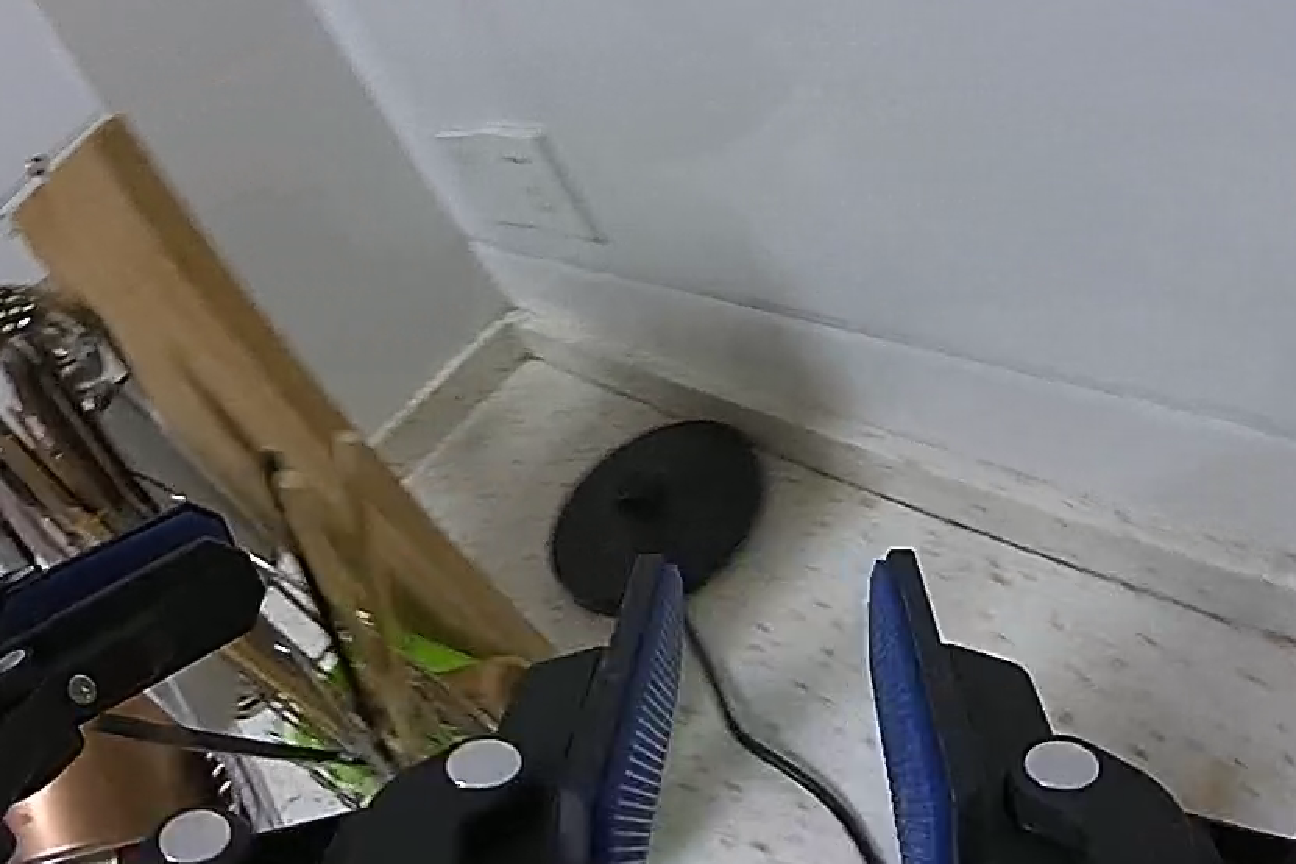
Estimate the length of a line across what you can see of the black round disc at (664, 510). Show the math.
Physical size ≈ 15.8 cm
Edge pixels: (575, 600), (742, 433)
Apparent size = √((742 - 575)² + (600 - 433)²) = 236 px
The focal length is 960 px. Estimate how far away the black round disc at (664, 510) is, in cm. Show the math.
Distance from the camera = focal length · physical size / apparent size = 960 · 15.8 / 236 = 64.3 cm
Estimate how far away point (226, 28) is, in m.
0.647
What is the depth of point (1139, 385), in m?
0.374
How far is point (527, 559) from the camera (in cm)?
67.1
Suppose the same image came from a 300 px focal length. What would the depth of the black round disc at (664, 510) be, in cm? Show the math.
Distance from the camera = focal length · physical size / apparent size = 300 · 15.8 / 236 = 20.1 cm
